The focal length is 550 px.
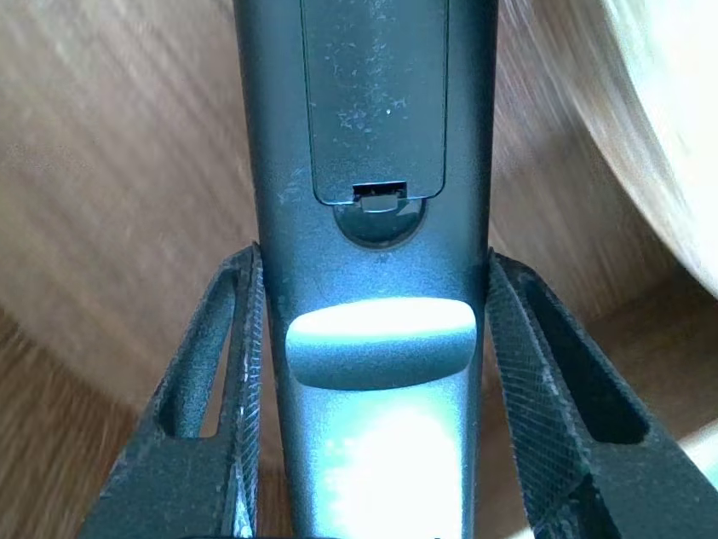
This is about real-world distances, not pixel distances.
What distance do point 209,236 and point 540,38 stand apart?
125mm

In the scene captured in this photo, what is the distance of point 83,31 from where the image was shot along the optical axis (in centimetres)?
15.4

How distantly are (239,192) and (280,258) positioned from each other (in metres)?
0.08

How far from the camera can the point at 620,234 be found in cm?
20.9

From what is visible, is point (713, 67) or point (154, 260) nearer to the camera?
point (713, 67)

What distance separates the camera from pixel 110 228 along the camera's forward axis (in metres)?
0.18

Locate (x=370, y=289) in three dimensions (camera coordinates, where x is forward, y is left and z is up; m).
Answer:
(0.108, -0.002, -0.004)

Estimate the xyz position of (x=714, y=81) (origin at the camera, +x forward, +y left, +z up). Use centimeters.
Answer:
(10.2, -6.3, 3.3)

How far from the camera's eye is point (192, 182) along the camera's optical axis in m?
0.18

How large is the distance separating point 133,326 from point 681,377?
18.4cm

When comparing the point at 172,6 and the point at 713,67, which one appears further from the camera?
the point at 172,6

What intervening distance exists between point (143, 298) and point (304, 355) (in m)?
0.10

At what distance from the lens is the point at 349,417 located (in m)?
0.12

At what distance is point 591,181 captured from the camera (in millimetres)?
200

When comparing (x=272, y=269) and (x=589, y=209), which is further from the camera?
(x=589, y=209)

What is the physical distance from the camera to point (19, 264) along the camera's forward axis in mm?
176

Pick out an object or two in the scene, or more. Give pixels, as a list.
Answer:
- dark grey remote control (374, 121)

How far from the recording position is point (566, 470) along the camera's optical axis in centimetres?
8.4
